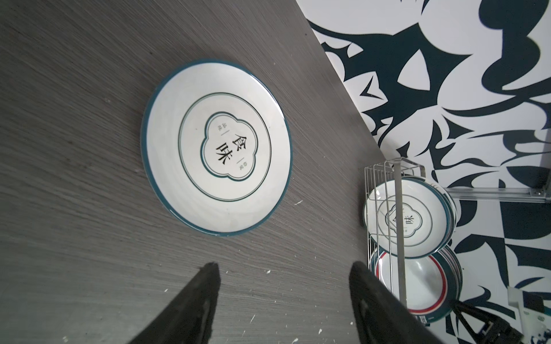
is the spot at pixel (201, 130) more distant from the lens than the spot at pixel (345, 115)
(Y/N)
Answer: N
Compute the depth of the flat plate at (215, 146) in camera coordinates. Give it in cm. Roughly is fine. Digits only.
Answer: 24
How far off is the spot at pixel (434, 178) from whoever took this picture? Give it in cm. Roughly is fine. Digits only.
Answer: 79
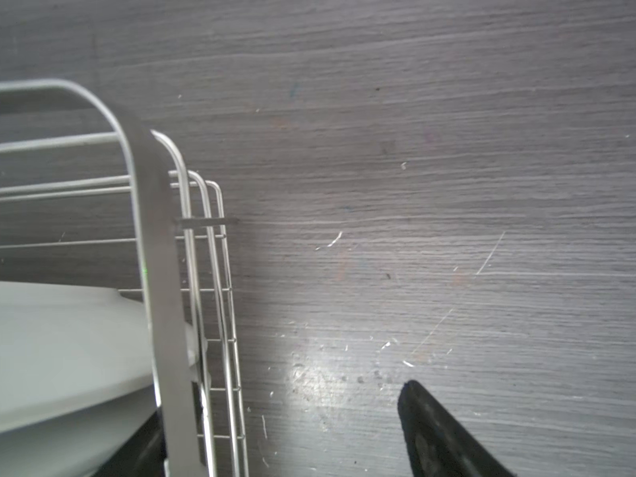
Compute the depth of the spot at pixel (524, 141) in camera coordinates. Give it in cm. Roughly is fine. Digits only.
Answer: 16
How far off is the spot at pixel (378, 138) from whoever took this picture? Give it in cm. Roughly is fine. Digits only.
Answer: 16
